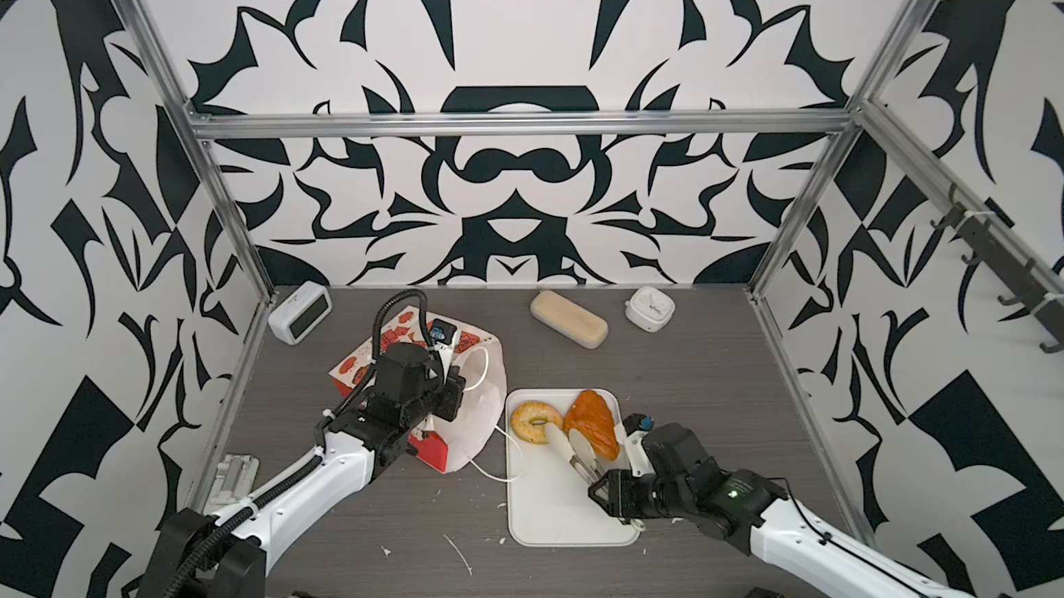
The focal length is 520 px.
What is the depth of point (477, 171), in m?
1.058
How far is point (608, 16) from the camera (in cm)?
82.6
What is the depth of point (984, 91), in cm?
71.5
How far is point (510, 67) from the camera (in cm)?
89.2
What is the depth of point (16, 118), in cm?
61.6
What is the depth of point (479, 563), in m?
0.844
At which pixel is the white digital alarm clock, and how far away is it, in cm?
(308, 308), 110.0 cm
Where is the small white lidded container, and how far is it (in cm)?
(647, 307), 115.3 cm
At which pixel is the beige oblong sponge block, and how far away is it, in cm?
(569, 319), 112.7 cm
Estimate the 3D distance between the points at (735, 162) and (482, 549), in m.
0.883
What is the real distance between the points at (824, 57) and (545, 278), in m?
0.665
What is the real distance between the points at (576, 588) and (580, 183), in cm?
75.9
